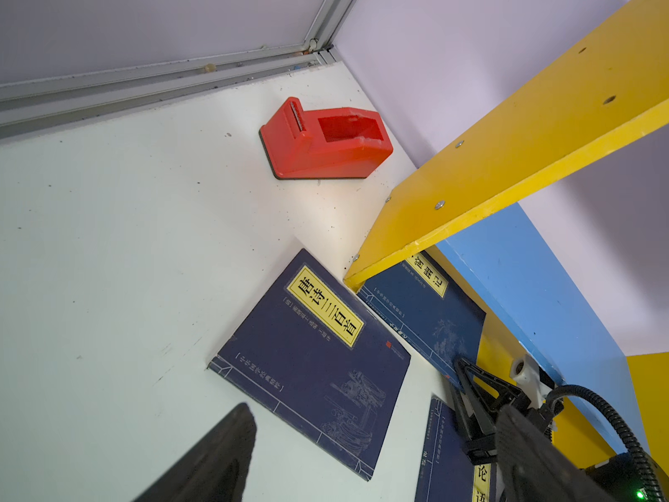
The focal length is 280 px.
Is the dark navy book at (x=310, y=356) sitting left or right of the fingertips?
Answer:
left
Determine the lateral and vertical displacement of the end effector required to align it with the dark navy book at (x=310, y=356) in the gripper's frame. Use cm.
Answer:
6.5 centimeters to the left, then 12.5 centimeters down
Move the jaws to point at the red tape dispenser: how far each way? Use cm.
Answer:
6.3 centimeters to the left, then 5.1 centimeters up
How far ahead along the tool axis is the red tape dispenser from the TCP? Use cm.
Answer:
~27.5 centimeters
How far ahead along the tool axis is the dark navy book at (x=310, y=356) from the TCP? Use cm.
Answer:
~14.9 centimeters
